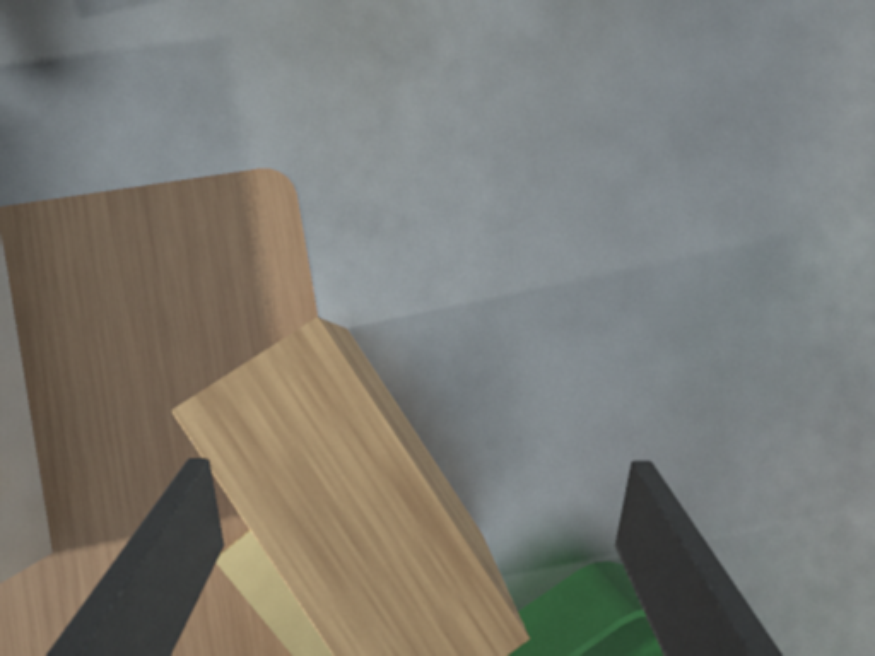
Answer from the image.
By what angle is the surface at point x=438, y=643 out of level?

0 deg

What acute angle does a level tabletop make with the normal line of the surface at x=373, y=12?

90 deg

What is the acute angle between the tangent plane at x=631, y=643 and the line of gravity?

90 deg

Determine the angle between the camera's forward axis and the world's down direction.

5 deg

